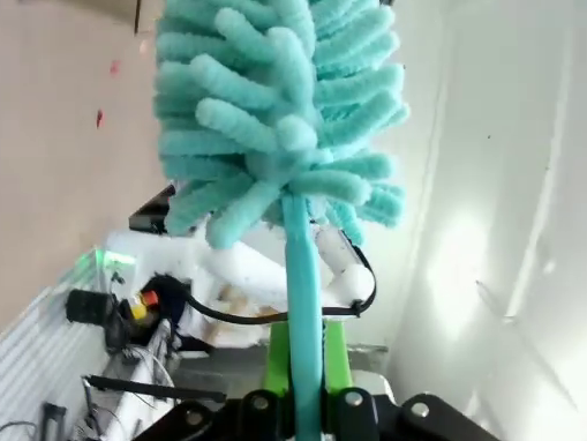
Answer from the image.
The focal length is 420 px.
- Can you tell me which is farther away, the teal fluffy duster @ 278,92 or the spot at 149,36?
- The spot at 149,36.
- Measure the spot at 62,143 to the teal fluffy duster @ 278,92, straight line. Give it in meters.
- About 0.50 m.
- What's the camera depth reading for the spot at 457,209 in meters?
- About 3.22 m.
- I'd like to know which is nearer the camera: the spot at 525,276 or the spot at 585,144.
- The spot at 585,144.
- Which has the larger depth value, the spot at 62,143 or the spot at 558,313?
- The spot at 558,313.
- Taking depth into account, what's the distance between the spot at 585,144 and the spot at 558,313 in meters?
- About 0.87 m.
